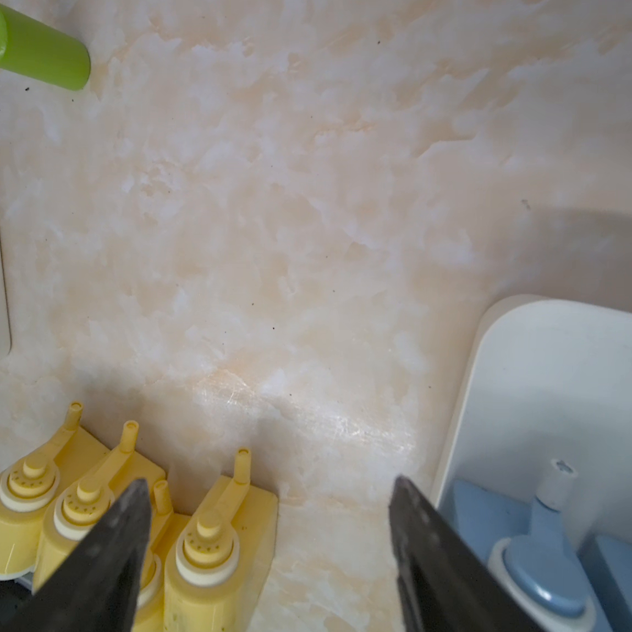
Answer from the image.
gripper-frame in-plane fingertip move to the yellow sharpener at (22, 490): left: 16 centimetres; down: 13 centimetres
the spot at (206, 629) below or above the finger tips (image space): below
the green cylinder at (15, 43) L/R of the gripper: left
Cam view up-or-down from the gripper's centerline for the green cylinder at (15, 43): up
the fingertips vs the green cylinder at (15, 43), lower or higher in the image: lower
